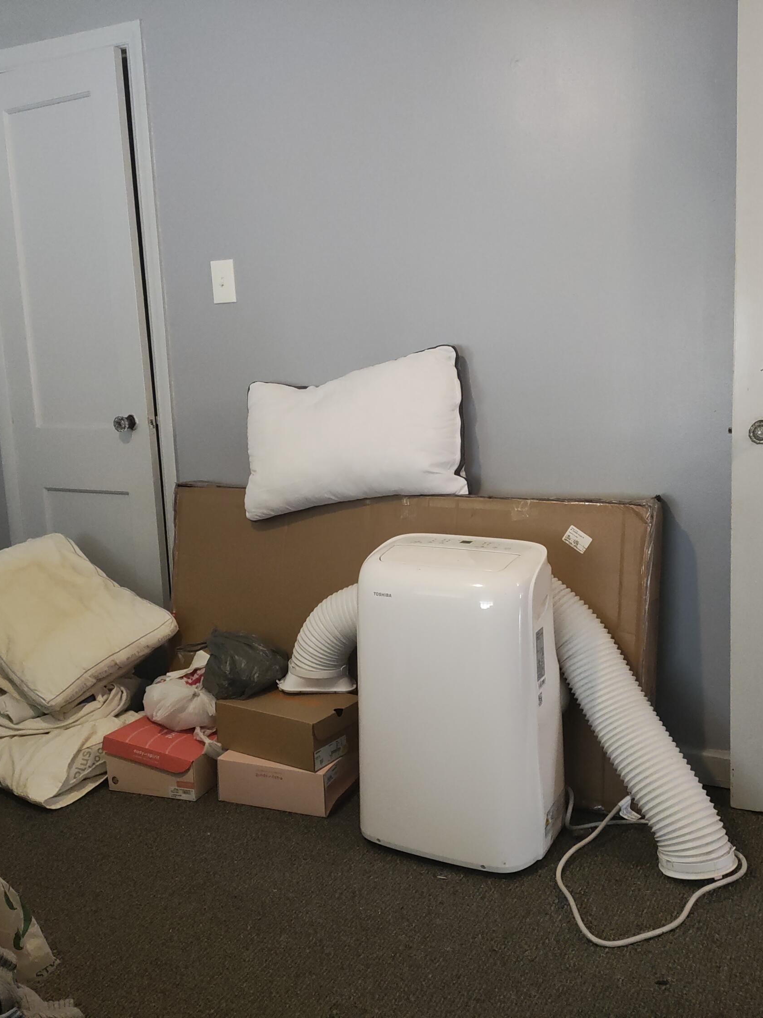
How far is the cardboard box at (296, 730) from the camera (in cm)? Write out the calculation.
Edge pixels: (216, 724), (359, 730)
Actual span ≈ 36.6 cm
Span in pixels = sqrt((359 - 216)^2 + (730 - 724)^2) = 143 px
Focal length ≈ 980 px
Depth = focal length * actual span / span in pixels = 980 * 36.6 / 143 = 250.8 cm
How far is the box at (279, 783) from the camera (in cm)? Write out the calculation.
Edge pixels: (218, 777), (358, 777)
Actual span ≈ 35.8 cm
Span in pixels = 358 - 218 = 140 px
Depth = focal length * actual span / span in pixels = 980 * 35.8 / 140 = 250.6 cm
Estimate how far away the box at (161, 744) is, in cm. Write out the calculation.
Edge pixels: (116, 729), (217, 758)
Actual span ≈ 28.0 cm
Span in pixels = sqrt((217 - 116)^2 + (758 - 729)^2) = 105 px
Depth = focal length * actual span / span in pixels = 980 * 28.0 / 105 = 261.3 cm
